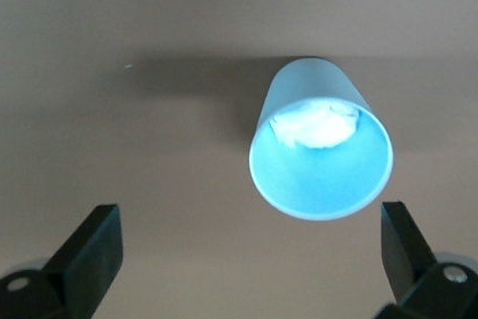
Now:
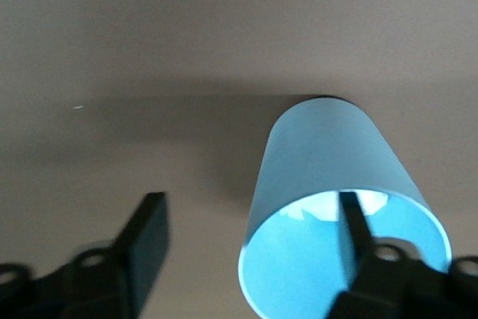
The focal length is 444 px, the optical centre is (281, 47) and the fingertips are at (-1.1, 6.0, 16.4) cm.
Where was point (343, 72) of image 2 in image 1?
[324, 39]
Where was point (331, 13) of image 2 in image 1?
out of view
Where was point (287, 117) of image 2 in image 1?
[282, 71]
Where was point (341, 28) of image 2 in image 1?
[322, 6]
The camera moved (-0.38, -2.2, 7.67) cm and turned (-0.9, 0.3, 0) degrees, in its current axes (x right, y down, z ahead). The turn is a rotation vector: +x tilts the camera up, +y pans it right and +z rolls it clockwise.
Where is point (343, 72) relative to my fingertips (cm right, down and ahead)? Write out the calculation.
In image 1: (324, 39)
Lens distortion: small
Without the rotation = (324, 39) rotated by (0.9, -0.3, 0) degrees = (322, 32)
Disparity in y = 32 - 72 = -40 px
Pixels from centre = 32 - 47 = -15 px
Depth = (focal length × move down - pixels from centre × move ahead) / disparity = (444 × (-2.2) - (-15) × 7.67) / (-40) = (-976.8 - (-115.05)) / (-40) = -861.75 / (-40) = 21.5 cm
Right of the camera = (x - centre x) × depth / focal length = (343 - 281) × 21.5 / 444 = 3.0 cm
Down from the camera = (y - centre y) × depth / focal length = (72 - 47) × 21.5 / 444 = 1.2 cm
From the fingertips = (right, down, depth) - fingertips = (3.0, 1.2, 21.5) - (-1.1, 6.0, 16.4) = (4.1, -4.8, 5.1) cm
Between the fingers? no
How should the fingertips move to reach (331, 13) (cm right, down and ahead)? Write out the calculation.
In image 1: out of view, so can't triangulate
Depth ≈ 20.4 cm
Right of the camera = (x - centre x) × depth / focal length = (331 - 281) × 20.4 / 444 = 2.3 cm
Down from the camera = (y - centre y) × depth / focal length = (13 - 47) × 20.4 / 444 = -1.6 cm
From the fingertips = (right, down, depth) - fingertips = (2.3, -1.6, 20.4) - (-1.1, 6.0, 16.4) = (3.4, -7.6, 4.0) cm
Between the fingers? no
